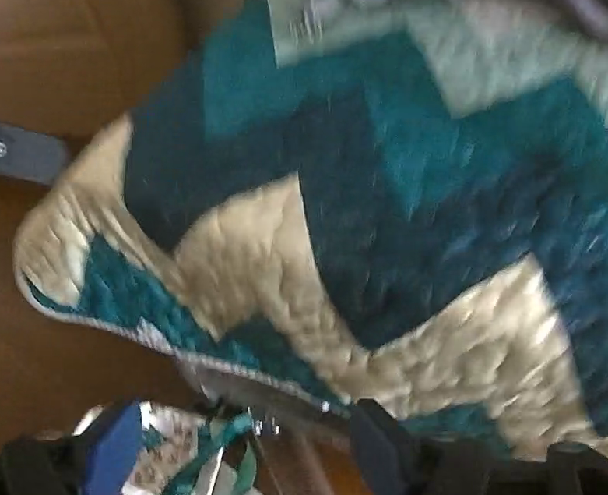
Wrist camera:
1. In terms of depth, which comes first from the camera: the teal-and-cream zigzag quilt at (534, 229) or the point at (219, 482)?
The teal-and-cream zigzag quilt.
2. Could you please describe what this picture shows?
A quilted fabric with a zigzag pattern in teal, navy and cream lies over a brown surface, with some patterned material in similar colours and dark gripper parts near the bottom edge.
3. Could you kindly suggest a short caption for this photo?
Zigzag quilt seen from a gripper camera
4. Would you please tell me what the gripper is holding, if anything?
Nothing that can be clearly seen
